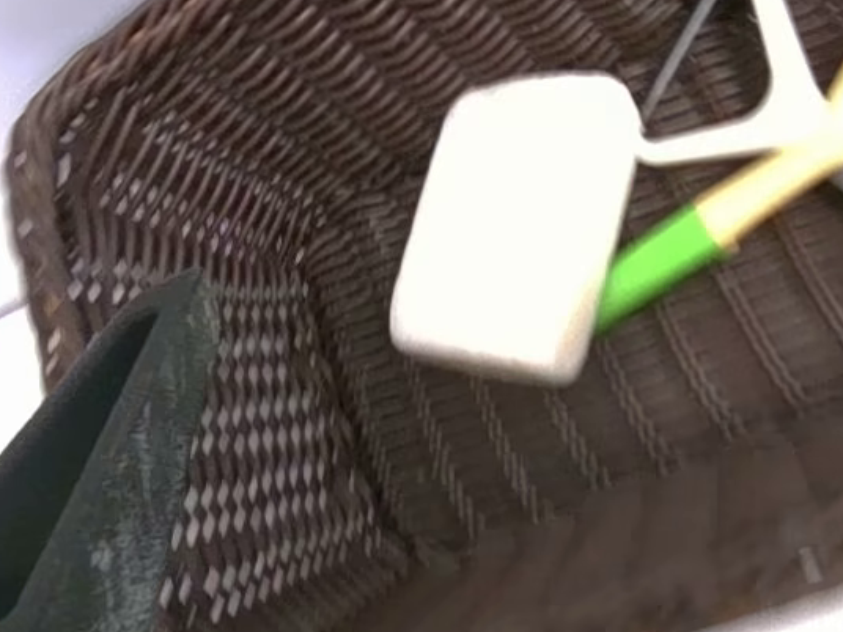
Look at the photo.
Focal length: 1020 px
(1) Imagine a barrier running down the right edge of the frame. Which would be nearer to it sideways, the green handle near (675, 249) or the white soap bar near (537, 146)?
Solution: the green handle
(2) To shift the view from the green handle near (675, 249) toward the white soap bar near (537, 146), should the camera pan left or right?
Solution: left
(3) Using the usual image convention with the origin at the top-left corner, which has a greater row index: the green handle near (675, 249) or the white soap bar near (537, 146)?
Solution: the green handle
